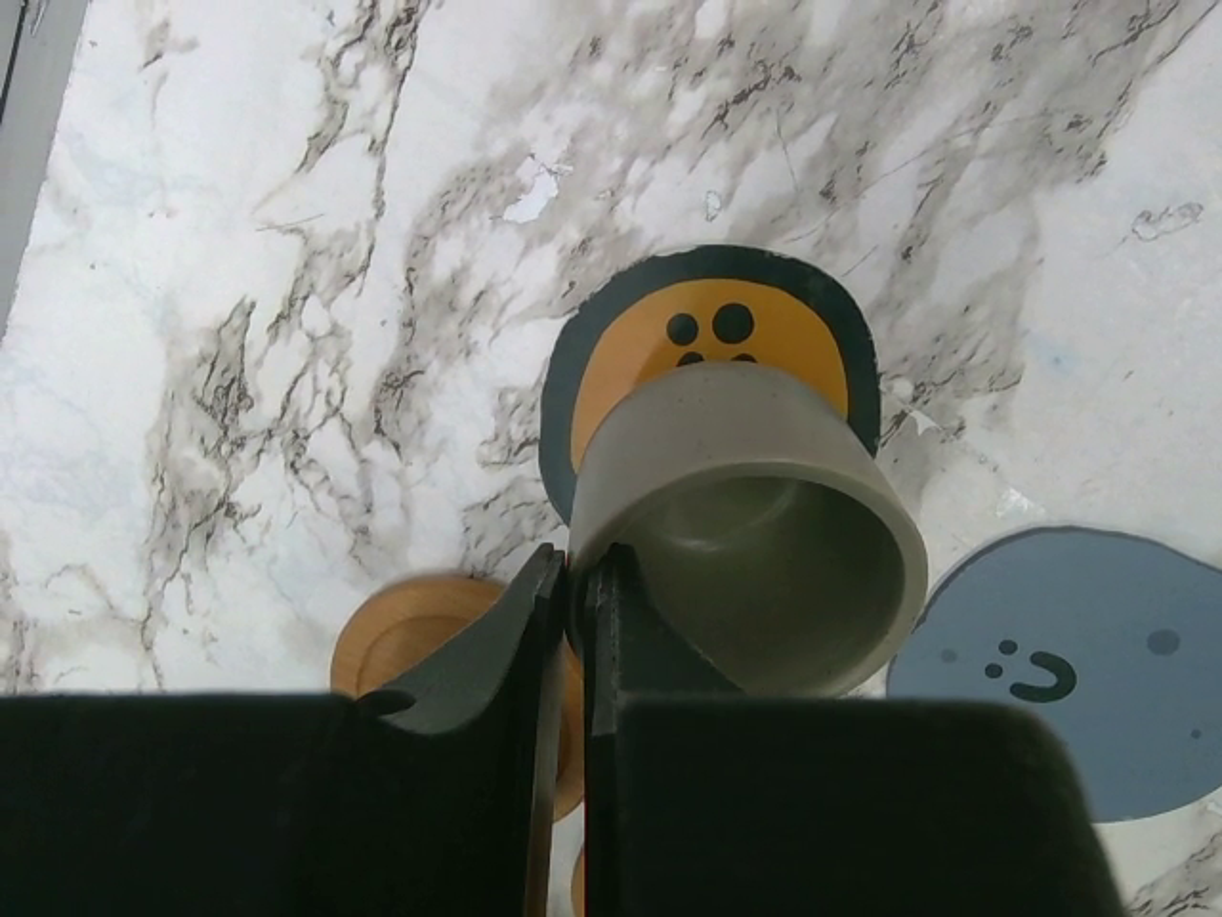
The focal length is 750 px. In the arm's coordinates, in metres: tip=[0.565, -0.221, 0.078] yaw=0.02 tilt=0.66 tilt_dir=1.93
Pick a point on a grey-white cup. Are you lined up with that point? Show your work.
Grey-white cup: pixel (778, 545)
Spot straight below the gripper: (638, 489)
Error right in the image ≈ 0.038 m
Error up in the image ≈ -0.008 m
Image right, in the arm's axes = (cos(yaw), sin(yaw)) = (cos(0.02), sin(0.02)) = (1.000, 0.020)
Image up, in the arm's axes = (-sin(yaw), cos(yaw)) = (-0.020, 1.000)
Move = error right × image right + error up × image up = 0.038 × (1.000, 0.020) + (-0.008) × (-0.020, 1.000) = (0.038, -0.007) m
New position = tip + move = (0.565, -0.221) + (0.038, -0.007) = (0.603, -0.228) m
Length of the move = √(0.038² + (-0.007)²) = 0.039 m
Lined up (within 0.02 m)? 0.039 ≥ 0.02, so no
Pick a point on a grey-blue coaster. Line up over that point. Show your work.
Grey-blue coaster: pixel (1089, 629)
Spot straight below the gripper: (638, 489)
Error right in the image ≈ 0.112 m
Error up in the image ≈ -0.028 m
Image right, in the arm's axes = (cos(yaw), sin(yaw)) = (cos(0.02), sin(0.02)) = (1.000, 0.020)
Image up, in the arm's axes = (-sin(yaw), cos(yaw)) = (-0.020, 1.000)
Move = error right × image right + error up × image up = 0.112 × (1.000, 0.020) + (-0.028) × (-0.020, 1.000) = (0.113, -0.026) m
New position = tip + move = (0.565, -0.221) + (0.113, -0.026) = (0.678, -0.247) m
Length of the move = √(0.113² + (-0.026)²) = 0.116 m
Lined up already (within 0.02 m)? 0.116 ≥ 0.02, so no
